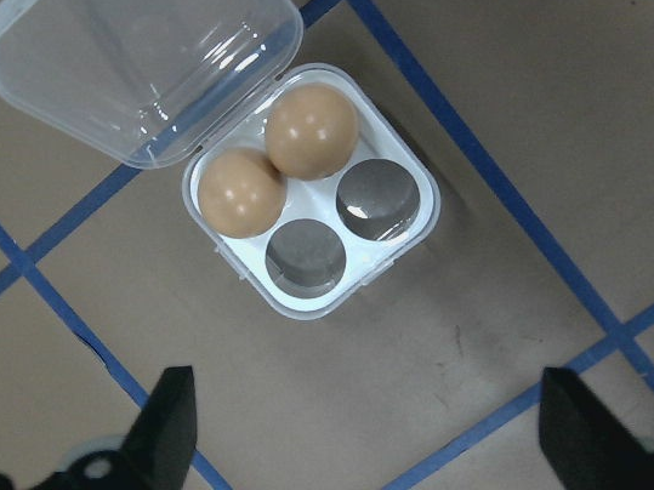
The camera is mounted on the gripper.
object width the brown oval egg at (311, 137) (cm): 4.0
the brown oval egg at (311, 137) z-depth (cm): 24.1
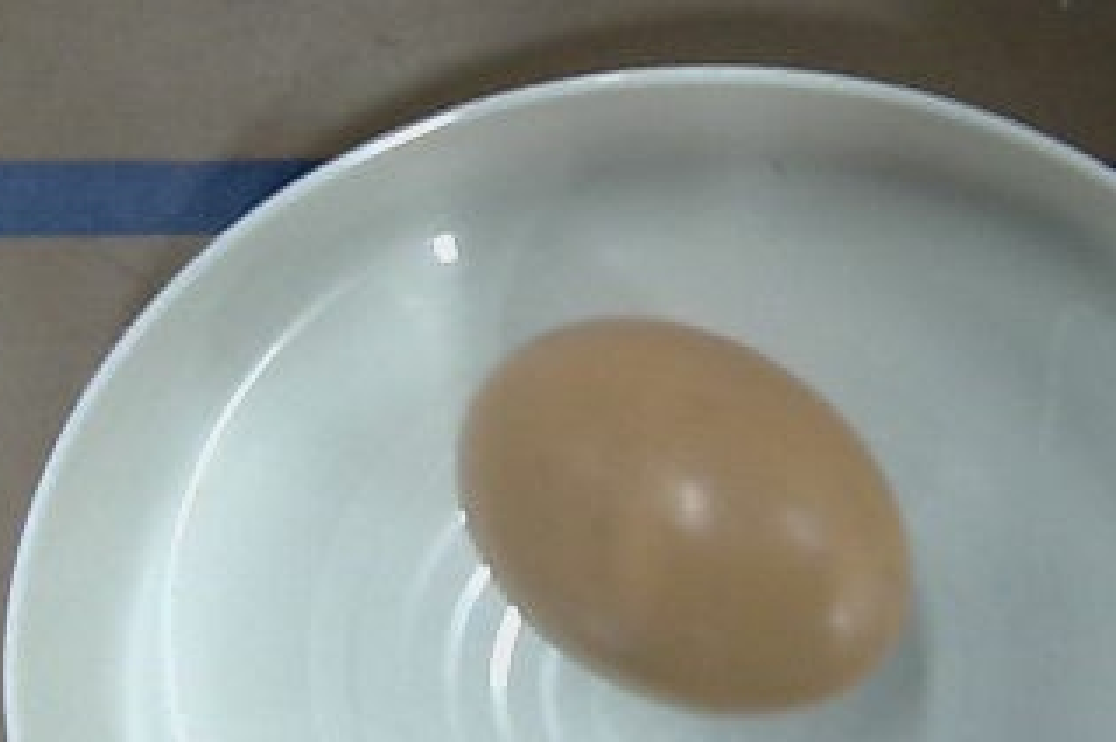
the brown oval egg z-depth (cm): 20.7
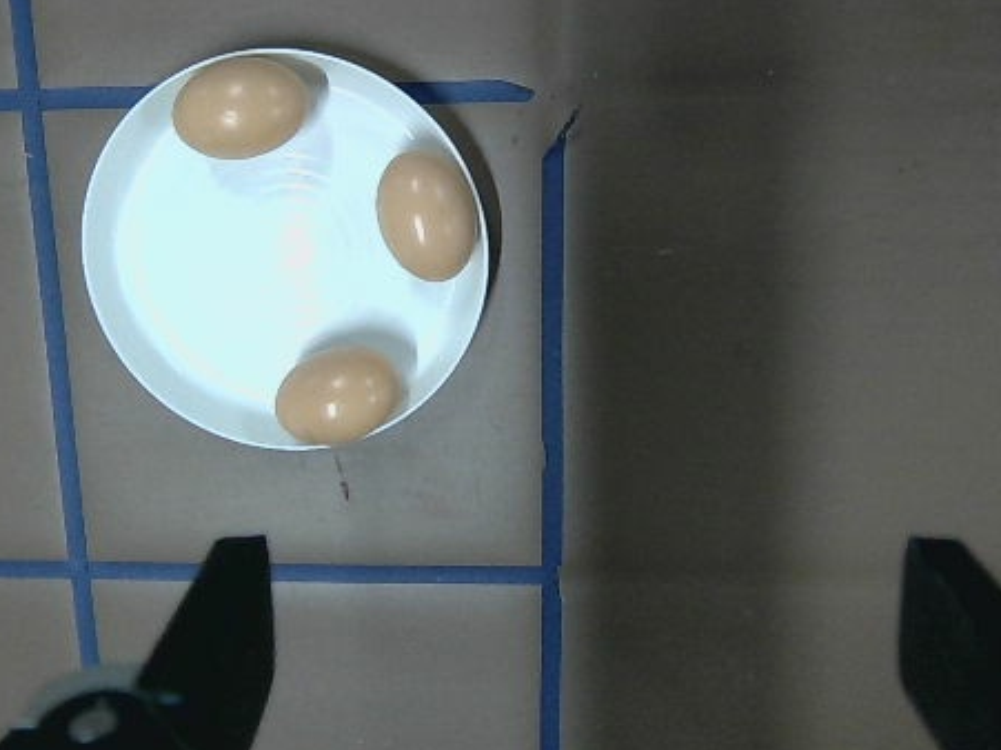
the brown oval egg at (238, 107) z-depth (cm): 42.7
